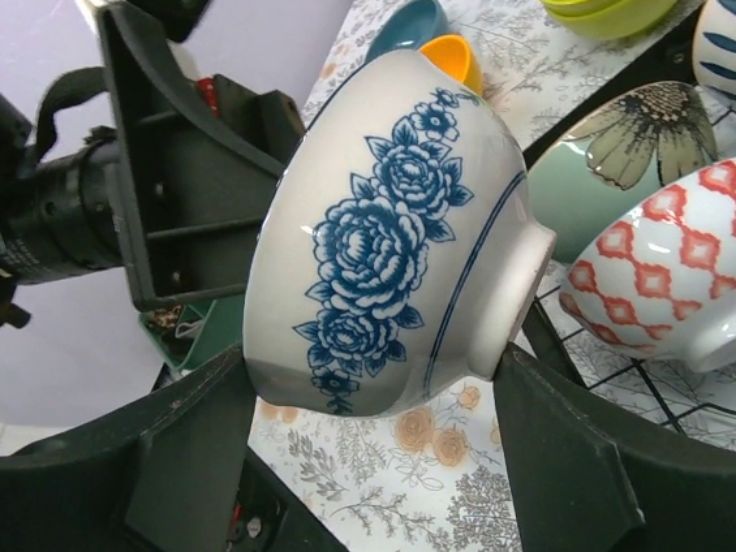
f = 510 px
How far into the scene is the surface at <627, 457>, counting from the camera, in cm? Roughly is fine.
7 cm
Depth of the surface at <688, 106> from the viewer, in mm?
244 mm
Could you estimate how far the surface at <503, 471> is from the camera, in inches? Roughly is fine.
13 in
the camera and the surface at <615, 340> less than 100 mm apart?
nope
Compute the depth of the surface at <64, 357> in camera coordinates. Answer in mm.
715 mm
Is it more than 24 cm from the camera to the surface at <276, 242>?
nope
